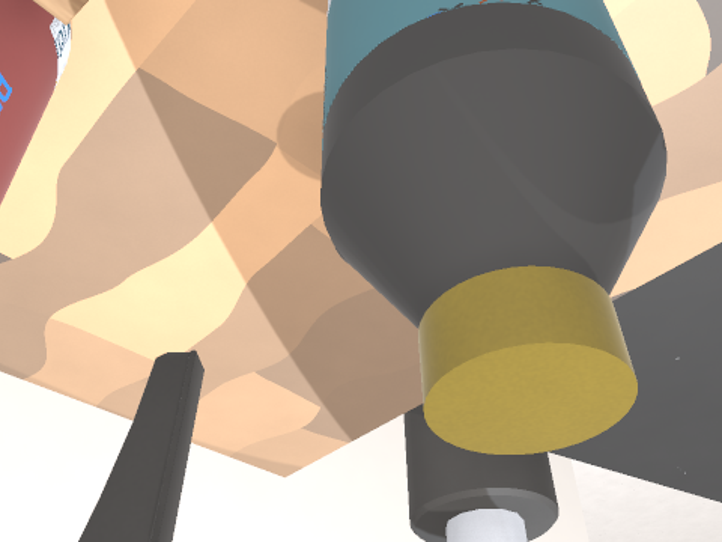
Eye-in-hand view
**Measured from the camera, is pixel (540, 98) farther than pixel (121, 348)?**
No

**the depth at the bottle at pixel (494, 202)?**
10.3 centimetres

**Work out how far pixel (689, 39) is from the camera's viewpoint.**
21.2 centimetres

